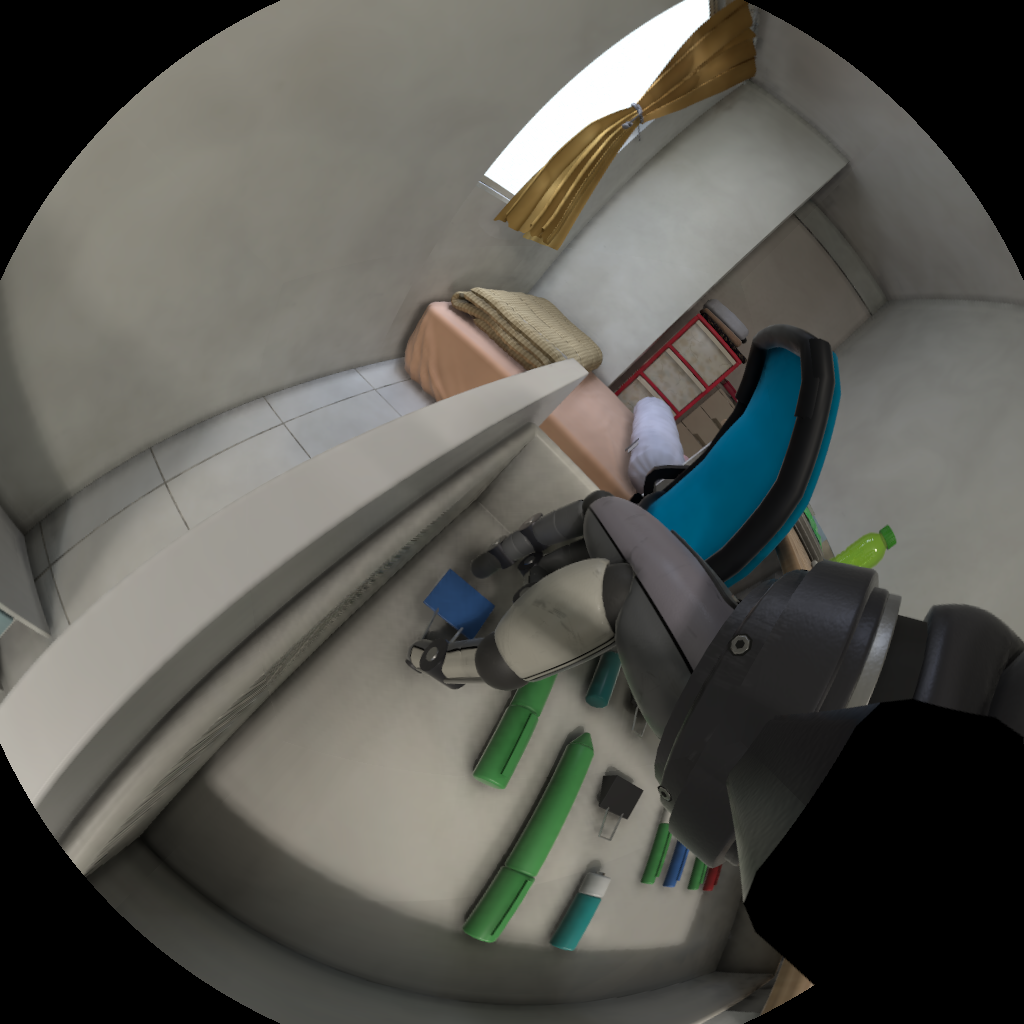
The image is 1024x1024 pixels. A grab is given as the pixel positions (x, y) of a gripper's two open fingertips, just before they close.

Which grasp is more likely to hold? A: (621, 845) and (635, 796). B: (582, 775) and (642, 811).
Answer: B

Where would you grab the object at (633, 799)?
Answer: [[602, 831], [624, 767]]

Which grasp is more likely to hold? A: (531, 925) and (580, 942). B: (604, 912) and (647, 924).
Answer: A

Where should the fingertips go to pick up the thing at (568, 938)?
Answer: [[545, 959], [598, 852]]

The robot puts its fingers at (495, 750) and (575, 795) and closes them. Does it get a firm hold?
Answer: No

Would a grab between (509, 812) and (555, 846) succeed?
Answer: Yes

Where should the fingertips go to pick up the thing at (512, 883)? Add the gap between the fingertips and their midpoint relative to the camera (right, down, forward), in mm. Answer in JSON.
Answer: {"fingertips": [[504, 818], [558, 844]], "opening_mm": 36, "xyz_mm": [10, 145, 104]}

